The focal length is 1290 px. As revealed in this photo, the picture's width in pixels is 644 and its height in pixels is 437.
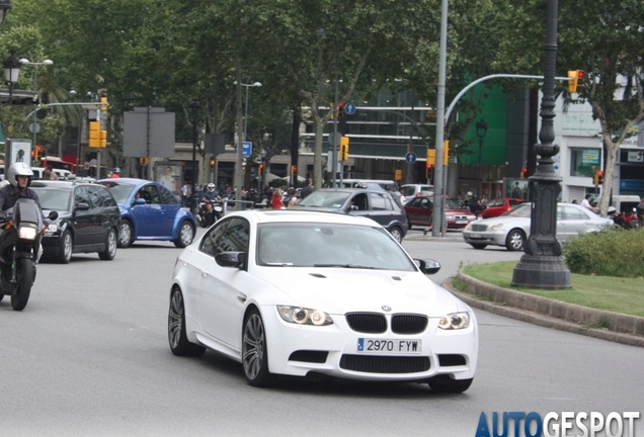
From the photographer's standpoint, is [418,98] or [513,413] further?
[418,98]

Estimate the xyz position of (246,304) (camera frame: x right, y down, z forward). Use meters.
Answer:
(-0.58, 0.66, 9.84)

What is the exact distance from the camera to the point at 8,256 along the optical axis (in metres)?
15.6

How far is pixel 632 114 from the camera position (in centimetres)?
5719

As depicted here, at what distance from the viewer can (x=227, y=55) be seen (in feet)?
193

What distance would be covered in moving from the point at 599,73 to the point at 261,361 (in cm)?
4933

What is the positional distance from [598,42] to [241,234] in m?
44.7

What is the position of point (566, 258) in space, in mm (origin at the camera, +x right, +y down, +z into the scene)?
(4448, 728, 23422)

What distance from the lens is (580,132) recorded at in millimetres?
79125

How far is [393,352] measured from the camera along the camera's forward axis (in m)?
9.29

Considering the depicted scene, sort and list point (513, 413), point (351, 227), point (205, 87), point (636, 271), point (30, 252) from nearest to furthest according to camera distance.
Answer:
1. point (513, 413)
2. point (351, 227)
3. point (30, 252)
4. point (636, 271)
5. point (205, 87)

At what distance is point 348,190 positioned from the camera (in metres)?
35.5

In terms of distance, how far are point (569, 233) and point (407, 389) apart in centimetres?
2829

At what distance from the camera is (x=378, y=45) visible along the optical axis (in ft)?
185

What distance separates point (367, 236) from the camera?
11.0m

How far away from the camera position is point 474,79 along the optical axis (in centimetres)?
7244

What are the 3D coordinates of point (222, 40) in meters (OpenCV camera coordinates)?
(-4.47, -7.97, 57.72)

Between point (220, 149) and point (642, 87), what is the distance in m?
20.4

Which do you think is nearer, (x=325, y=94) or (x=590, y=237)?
(x=590, y=237)

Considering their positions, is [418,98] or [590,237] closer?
[590,237]

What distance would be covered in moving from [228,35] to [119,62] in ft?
79.6

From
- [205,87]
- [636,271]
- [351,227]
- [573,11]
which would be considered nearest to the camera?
[351,227]

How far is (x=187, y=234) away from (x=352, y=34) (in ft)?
81.8
